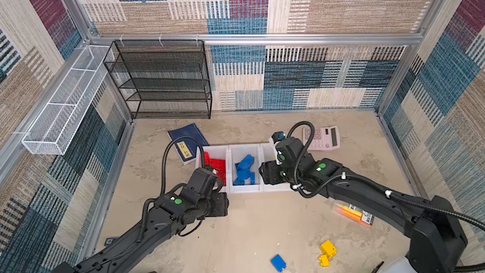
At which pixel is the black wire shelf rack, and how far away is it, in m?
(157, 78), 1.114 m
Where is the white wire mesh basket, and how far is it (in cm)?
(50, 133), 71.0 cm
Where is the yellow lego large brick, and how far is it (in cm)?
(330, 250), 81.5 cm
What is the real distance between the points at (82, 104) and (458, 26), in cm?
113.4
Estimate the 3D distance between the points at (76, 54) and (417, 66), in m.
1.227
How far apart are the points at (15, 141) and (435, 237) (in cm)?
89.8
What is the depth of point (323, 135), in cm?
110.7
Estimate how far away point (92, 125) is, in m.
0.978
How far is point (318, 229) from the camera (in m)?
0.883
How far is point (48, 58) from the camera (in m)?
0.769
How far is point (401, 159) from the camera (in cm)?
111.1
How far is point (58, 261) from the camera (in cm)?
79.5
